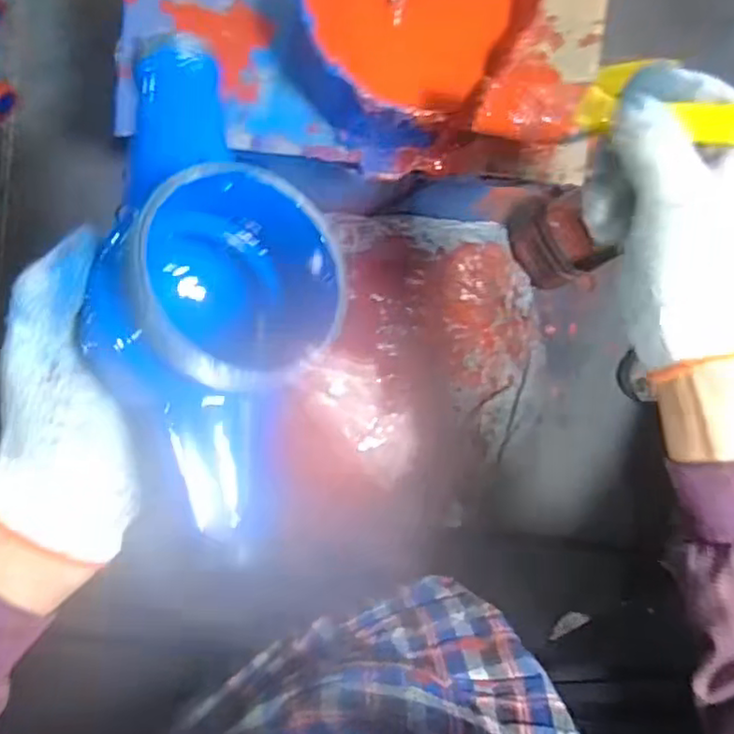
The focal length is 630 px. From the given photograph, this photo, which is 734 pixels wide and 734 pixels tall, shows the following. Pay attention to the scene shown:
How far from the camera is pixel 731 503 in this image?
313 mm

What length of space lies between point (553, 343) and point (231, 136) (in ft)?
1.44

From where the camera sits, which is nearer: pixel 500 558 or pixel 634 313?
pixel 634 313

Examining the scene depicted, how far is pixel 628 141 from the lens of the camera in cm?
31.8

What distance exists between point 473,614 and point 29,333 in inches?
13.73

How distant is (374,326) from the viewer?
2.405ft

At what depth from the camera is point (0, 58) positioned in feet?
2.30

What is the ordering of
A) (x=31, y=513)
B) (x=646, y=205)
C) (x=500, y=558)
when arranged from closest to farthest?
(x=31, y=513) → (x=646, y=205) → (x=500, y=558)

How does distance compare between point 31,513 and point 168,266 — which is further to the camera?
point 168,266

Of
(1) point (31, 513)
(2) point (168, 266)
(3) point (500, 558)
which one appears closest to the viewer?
(1) point (31, 513)

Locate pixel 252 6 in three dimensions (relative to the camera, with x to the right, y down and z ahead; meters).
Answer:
(-0.093, -0.285, 0.499)

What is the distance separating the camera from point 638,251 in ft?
1.05

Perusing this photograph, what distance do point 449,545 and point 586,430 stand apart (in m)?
0.20

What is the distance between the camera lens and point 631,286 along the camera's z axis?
0.33m

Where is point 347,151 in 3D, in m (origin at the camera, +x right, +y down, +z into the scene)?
(-0.018, -0.174, 0.515)

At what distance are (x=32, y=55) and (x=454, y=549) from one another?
758 millimetres

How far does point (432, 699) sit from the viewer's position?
35.7 cm

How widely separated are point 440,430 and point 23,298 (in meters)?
0.55

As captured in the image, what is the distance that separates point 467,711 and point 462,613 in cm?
8.6

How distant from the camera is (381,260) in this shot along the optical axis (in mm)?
733

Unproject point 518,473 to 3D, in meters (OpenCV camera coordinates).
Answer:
(0.167, 0.121, 0.736)

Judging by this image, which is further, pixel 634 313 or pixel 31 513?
pixel 634 313

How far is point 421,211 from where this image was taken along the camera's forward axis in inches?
29.17
